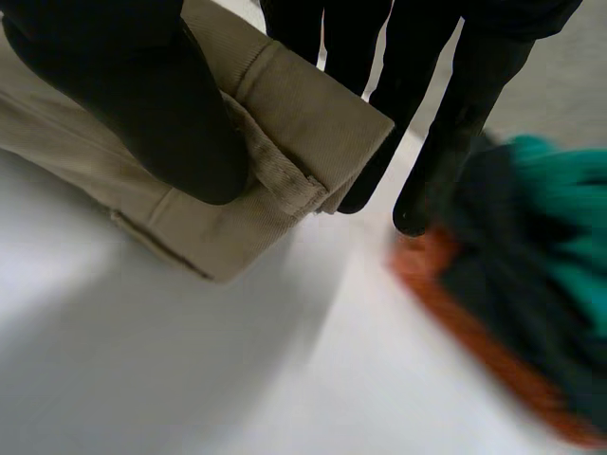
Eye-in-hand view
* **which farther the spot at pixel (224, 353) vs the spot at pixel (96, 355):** the spot at pixel (224, 353)
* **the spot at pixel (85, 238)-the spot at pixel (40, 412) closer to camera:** the spot at pixel (40, 412)
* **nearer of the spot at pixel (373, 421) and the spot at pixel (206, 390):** the spot at pixel (206, 390)
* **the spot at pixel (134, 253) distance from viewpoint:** 177 mm
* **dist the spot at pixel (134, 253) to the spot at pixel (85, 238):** 22 mm
